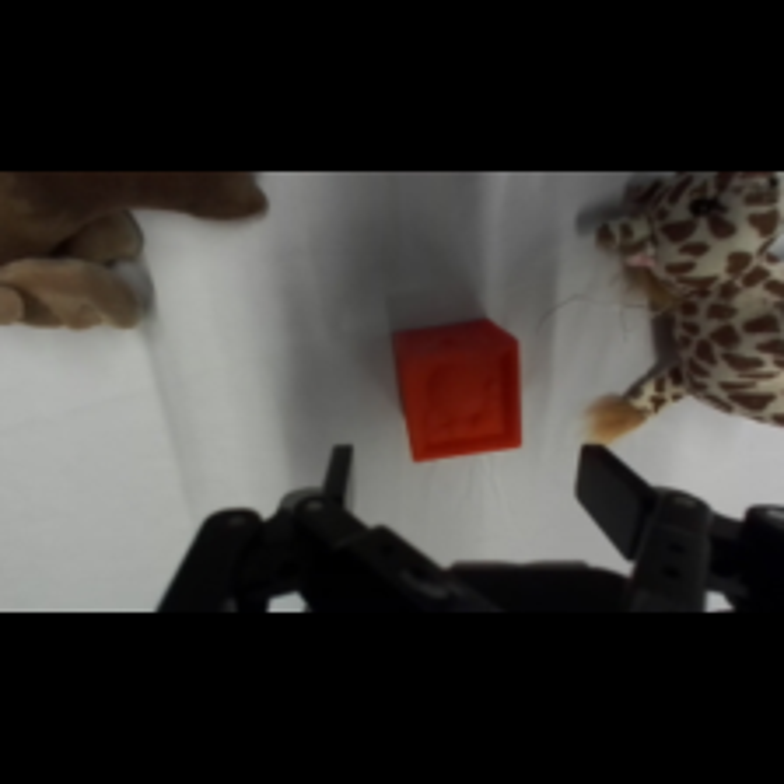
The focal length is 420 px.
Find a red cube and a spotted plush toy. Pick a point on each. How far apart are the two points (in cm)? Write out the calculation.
Red cube: at (456, 390), depth: about 20.1 cm
Spotted plush toy: at (701, 288), depth: about 20.0 cm
Gap across the image: about 12.5 cm
Depth gap = 20.1 - 20.0 = 0.1 cm
Total distance = sqrt(gap across the image^2 + depth gap^2) = sqrt(12.5^2 + 0.1^2) = 12.5 cm
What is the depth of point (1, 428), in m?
0.256
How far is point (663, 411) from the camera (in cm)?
26.6
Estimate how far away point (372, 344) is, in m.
0.245
